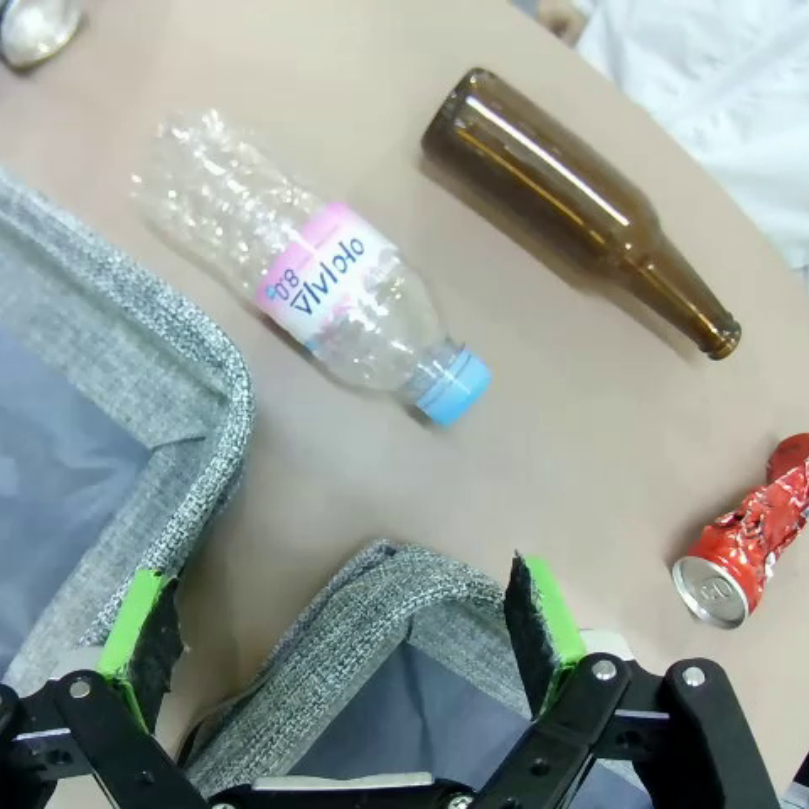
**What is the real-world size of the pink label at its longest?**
around 5.6cm

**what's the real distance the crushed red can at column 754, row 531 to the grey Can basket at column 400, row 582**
around 21.4cm

